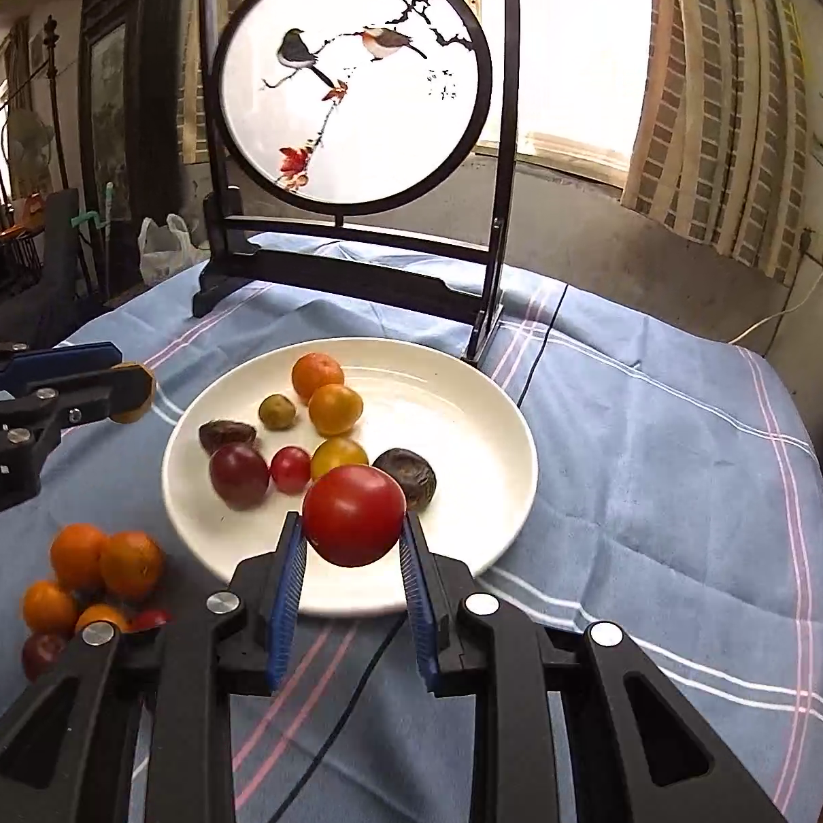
When a scanner sweeps this picture from top to bottom, does it reach the black-framed round bird screen later than the red tomato at [355, 524]? Answer in JSON.
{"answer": "no"}
Is `depth(the red tomato at [355, 524]) - depth(the black-framed round bird screen)` positive or negative? Answer in JSON.
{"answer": "negative"}
If depth is the z coordinate along the optical axis, pointing away from the lens, is the depth of the black-framed round bird screen higher than that of the red tomato at [355, 524]? Answer in JSON.
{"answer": "yes"}
After applying np.flipud to the image, which would appear higher, the black-framed round bird screen or the red tomato at [355, 524]? Answer in JSON.
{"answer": "the red tomato"}
